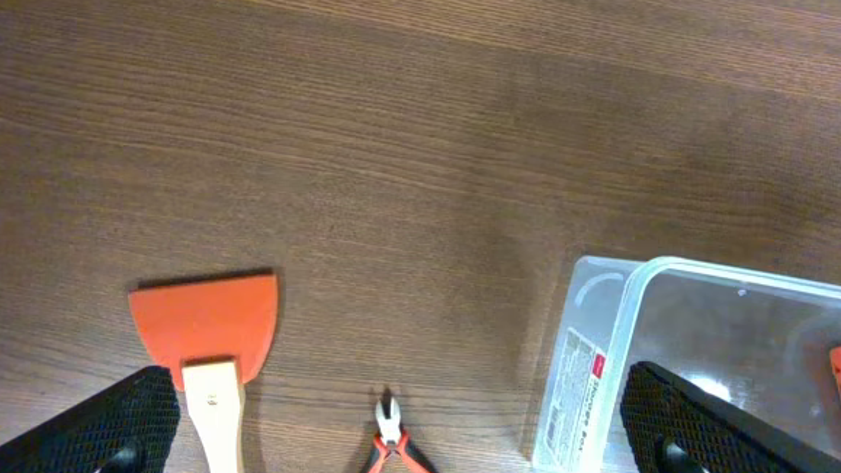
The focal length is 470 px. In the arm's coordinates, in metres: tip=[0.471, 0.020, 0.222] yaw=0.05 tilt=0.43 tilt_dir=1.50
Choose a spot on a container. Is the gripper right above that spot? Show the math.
Container: pixel (742, 328)
Going straight down, the gripper lands at: (384, 261)
Error right in the image ≈ 0.264 m
Error up in the image ≈ -0.050 m
Image right, in the arm's axes = (cos(yaw), sin(yaw)) = (cos(0.05), sin(0.05)) = (0.999, 0.050)
Image up, in the arm's axes = (-sin(yaw), cos(yaw)) = (-0.050, 0.999)
Move = error right · image right + error up · image up = 0.264 · (0.999, 0.050) + (-0.050) · (-0.050, 0.999) = (0.266, -0.037) m
Goal = tip + move = (0.471, 0.020) + (0.266, -0.037) = (0.737, -0.017) m
Distance to move = √(0.266² + (-0.037)²) = 0.269 m
Lined up (within 0.02 m)? 0.269 ≥ 0.02, so no
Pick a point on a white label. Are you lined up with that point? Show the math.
White label: pixel (581, 359)
Going straight down, the gripper lands at: (384, 261)
Error right in the image ≈ 0.117 m
Error up in the image ≈ -0.053 m
Image right, in the arm's axes = (cos(yaw), sin(yaw)) = (cos(0.05), sin(0.05)) = (0.999, 0.050)
Image up, in the arm's axes = (-sin(yaw), cos(yaw)) = (-0.050, 0.999)
Move = error right · image right + error up · image up = 0.117 · (0.999, 0.050) + (-0.053) · (-0.050, 0.999) = (0.120, -0.047) m
Goal = tip + move = (0.471, 0.020) + (0.120, -0.047) = (0.591, -0.027) m
Distance to move = √(0.120² + (-0.047)²) = 0.129 m
Lined up (within 0.02 m)? 0.129 ≥ 0.02, so no
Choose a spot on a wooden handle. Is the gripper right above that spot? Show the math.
Wooden handle: pixel (214, 386)
Going straight down, the gripper lands at: (384, 261)
Error right in the image ≈ -0.112 m
Error up in the image ≈ -0.081 m
Image right, in the arm's axes = (cos(yaw), sin(yaw)) = (cos(0.05), sin(0.05)) = (0.999, 0.050)
Image up, in the arm's axes = (-sin(yaw), cos(yaw)) = (-0.050, 0.999)
Move = error right · image right + error up · image up = -0.112 · (0.999, 0.050) + (-0.081) · (-0.050, 0.999) = (-0.108, -0.087) m
Goal = tip + move = (0.471, 0.020) + (-0.108, -0.087) = (0.363, -0.067) m
Distance to move = √((-0.108)² + (-0.087)²) = 0.139 m
Lined up (within 0.02 m)? 0.139 ≥ 0.02, so no
